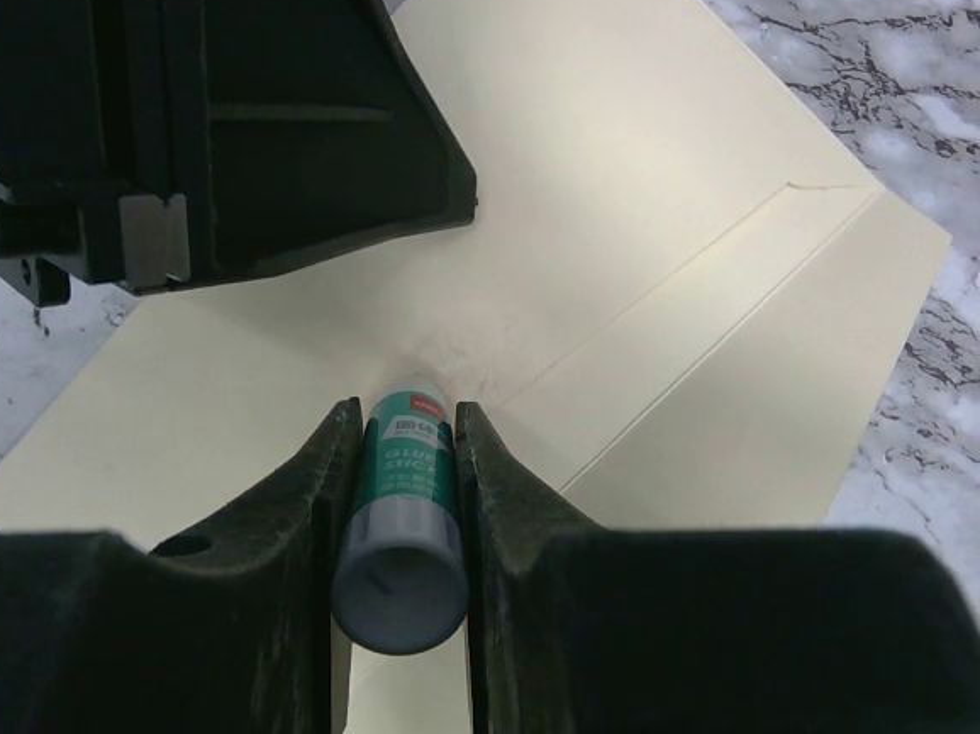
Input: is the green-labelled glue stick thinner than 3 cm across
Answer yes or no.
Output: Yes.
